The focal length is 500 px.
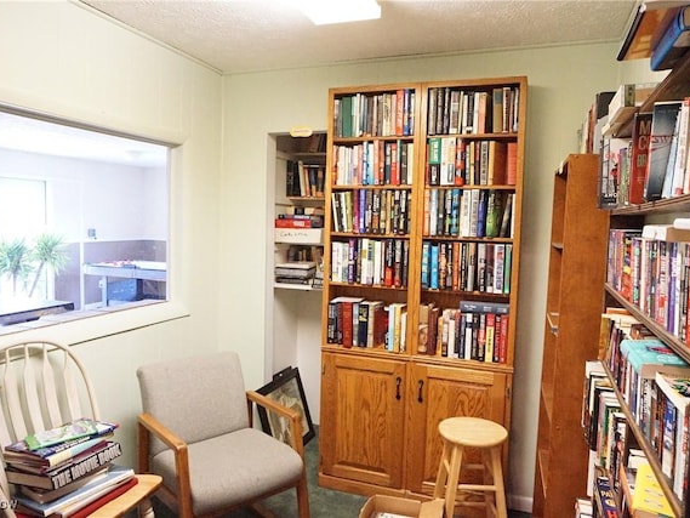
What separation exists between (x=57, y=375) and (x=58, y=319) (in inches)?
9.9

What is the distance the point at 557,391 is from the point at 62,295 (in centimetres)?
219

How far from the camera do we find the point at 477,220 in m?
2.49

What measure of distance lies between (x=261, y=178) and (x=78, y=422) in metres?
1.69

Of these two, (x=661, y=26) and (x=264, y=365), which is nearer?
(x=661, y=26)

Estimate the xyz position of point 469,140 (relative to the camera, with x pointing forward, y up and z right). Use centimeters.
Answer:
(251, 60, 63)

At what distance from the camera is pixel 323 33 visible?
7.98 feet

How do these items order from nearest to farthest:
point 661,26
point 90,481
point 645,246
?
point 661,26 → point 645,246 → point 90,481

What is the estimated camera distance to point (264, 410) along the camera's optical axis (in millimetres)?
2961

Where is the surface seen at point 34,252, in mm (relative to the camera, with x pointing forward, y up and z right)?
(2190, 27, -1384)

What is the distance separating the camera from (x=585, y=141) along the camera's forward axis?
2135 mm

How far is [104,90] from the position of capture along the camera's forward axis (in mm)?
2282

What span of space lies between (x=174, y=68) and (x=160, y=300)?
1292mm

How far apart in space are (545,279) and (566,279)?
0.84 m

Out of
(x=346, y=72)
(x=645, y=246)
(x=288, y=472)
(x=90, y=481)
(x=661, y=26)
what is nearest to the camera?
(x=661, y=26)

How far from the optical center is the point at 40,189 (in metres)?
2.22

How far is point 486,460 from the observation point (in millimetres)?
2404

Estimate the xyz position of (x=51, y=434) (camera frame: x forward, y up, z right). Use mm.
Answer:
(1774, -635, -1059)

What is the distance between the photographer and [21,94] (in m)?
1.91

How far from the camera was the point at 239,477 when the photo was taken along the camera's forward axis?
2.05 metres

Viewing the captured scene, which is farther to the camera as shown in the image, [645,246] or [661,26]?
[645,246]

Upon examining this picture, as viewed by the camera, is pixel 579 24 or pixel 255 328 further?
pixel 255 328

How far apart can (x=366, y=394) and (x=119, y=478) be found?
1278 mm
